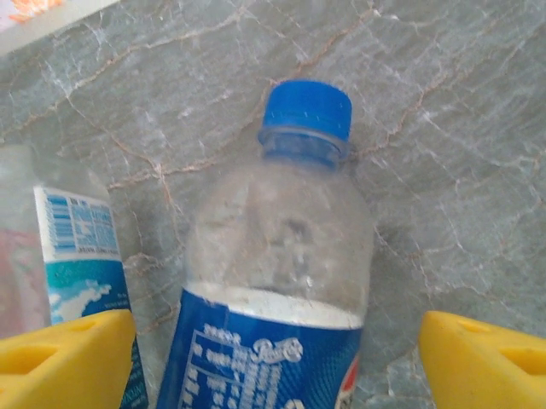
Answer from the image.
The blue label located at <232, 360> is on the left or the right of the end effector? left
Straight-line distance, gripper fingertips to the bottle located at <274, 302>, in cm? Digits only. 1.7
